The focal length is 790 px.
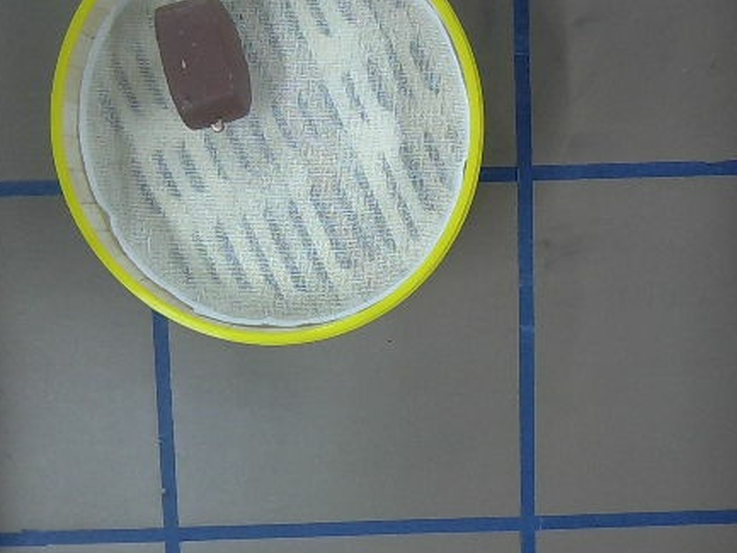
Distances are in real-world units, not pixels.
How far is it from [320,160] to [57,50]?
21.3 centimetres

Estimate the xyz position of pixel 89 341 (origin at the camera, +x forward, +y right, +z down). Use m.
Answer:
(0.548, -0.185, 0.043)

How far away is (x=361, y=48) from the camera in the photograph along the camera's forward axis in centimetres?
43.0

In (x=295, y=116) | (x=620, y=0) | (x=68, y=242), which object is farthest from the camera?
(x=68, y=242)

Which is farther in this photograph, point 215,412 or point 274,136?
point 215,412

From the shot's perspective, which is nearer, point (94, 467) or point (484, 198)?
point (484, 198)

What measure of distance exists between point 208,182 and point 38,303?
0.181 m

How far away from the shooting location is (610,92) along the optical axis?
1.652 feet

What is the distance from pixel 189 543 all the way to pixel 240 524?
38 mm

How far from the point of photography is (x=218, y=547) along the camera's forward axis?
1.821 feet

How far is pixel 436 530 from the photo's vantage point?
541 millimetres

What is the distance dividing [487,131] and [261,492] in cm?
28.8

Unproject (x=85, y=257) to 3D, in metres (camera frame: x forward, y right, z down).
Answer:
(0.542, -0.186, -0.012)

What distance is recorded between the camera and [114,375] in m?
0.549

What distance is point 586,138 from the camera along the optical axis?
507mm

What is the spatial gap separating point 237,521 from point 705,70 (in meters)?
0.434

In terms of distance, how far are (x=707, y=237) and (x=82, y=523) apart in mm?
466

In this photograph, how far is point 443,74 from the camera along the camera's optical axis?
1.377ft

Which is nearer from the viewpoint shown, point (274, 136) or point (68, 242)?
point (274, 136)

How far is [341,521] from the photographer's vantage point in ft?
1.792

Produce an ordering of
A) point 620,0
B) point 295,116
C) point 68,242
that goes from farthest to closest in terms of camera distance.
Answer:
point 68,242
point 620,0
point 295,116

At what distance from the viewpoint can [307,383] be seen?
1.767 ft

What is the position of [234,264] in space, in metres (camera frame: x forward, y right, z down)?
(0.447, -0.074, -0.007)
